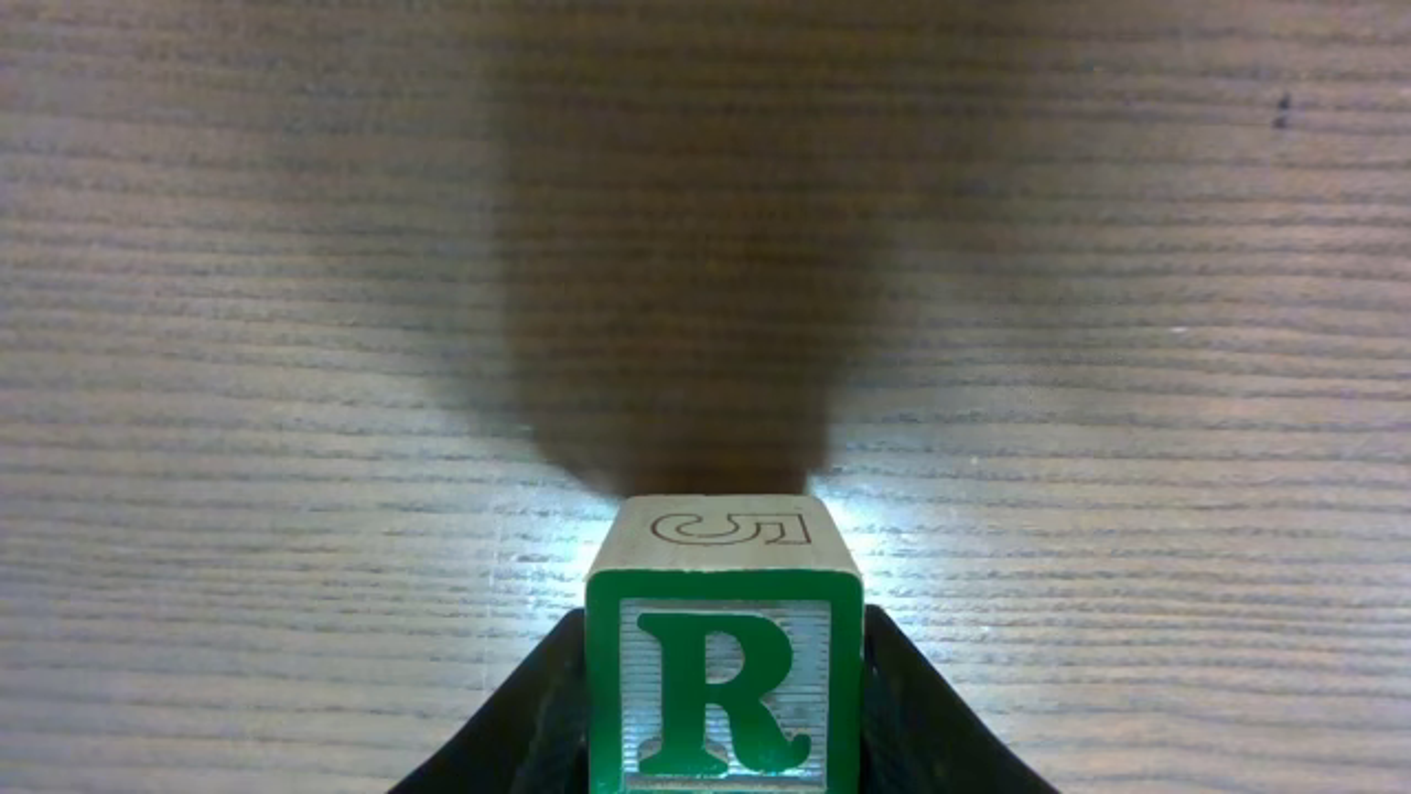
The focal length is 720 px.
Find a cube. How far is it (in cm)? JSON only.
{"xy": [722, 629], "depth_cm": 7.6}
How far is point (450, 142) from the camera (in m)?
0.098
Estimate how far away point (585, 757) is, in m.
0.083
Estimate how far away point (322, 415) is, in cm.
11.0
